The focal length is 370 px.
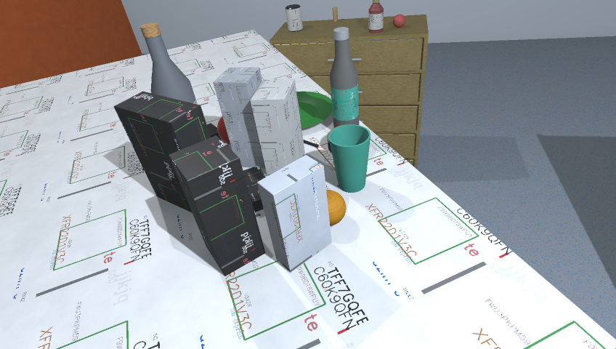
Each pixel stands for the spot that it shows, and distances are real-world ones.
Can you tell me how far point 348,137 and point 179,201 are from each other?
339 millimetres

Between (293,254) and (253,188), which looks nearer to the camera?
(293,254)

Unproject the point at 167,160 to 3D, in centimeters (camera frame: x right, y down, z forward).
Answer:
(-24.0, -2.4, 63.1)

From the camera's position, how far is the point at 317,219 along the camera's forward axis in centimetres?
54.9

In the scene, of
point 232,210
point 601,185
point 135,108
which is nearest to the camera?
point 232,210

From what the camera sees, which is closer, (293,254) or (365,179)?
(293,254)

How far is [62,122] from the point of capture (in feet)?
3.553

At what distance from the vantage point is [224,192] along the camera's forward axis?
1.631 feet

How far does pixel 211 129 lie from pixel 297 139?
0.265 m

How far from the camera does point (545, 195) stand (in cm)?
188.2

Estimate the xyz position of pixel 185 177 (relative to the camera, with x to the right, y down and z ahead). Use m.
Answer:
(-0.154, 0.003, 0.463)

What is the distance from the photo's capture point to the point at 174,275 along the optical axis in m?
0.586

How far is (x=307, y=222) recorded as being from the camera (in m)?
0.538

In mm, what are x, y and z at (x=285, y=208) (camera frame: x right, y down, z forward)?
(-30, 45, 494)

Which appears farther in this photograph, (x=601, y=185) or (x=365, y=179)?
(x=601, y=185)

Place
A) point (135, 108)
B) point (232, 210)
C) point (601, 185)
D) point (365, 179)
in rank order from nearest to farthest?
point (232, 210) < point (135, 108) < point (365, 179) < point (601, 185)

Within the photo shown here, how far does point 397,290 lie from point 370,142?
38.3cm

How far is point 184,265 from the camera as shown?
1.970 feet

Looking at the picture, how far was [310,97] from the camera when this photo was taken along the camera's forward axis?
100.9 cm

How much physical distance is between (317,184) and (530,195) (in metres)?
1.784

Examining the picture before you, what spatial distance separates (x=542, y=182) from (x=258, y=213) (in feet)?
6.078

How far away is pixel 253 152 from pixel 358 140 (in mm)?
222

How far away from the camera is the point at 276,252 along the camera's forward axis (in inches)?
22.55
